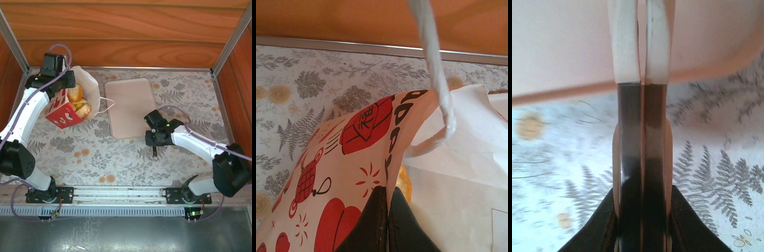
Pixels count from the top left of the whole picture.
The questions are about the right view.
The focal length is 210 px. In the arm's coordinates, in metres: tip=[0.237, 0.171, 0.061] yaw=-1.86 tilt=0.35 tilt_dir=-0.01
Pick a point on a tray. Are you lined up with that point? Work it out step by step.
Tray: at (537, 47)
Spot straight below the gripper: (642, 196)
Error right in the image ≈ -0.077 m
Error up in the image ≈ 0.083 m
Image right, in the arm's axes = (cos(yaw), sin(yaw)) = (cos(-1.86), sin(-1.86)) = (-0.285, -0.958)
Image up, in the arm's axes = (-sin(yaw), cos(yaw)) = (0.958, -0.285)
Move = error right × image right + error up × image up = -0.077 × (-0.285, -0.958) + 0.083 × (0.958, -0.285) = (0.101, 0.050) m
New position = tip + move = (0.237, 0.171) + (0.101, 0.050) = (0.338, 0.221) m
Distance to move = √(0.101² + 0.050²) = 0.113 m
Lined up (within 0.02 m)? 0.113 ≥ 0.02, so no
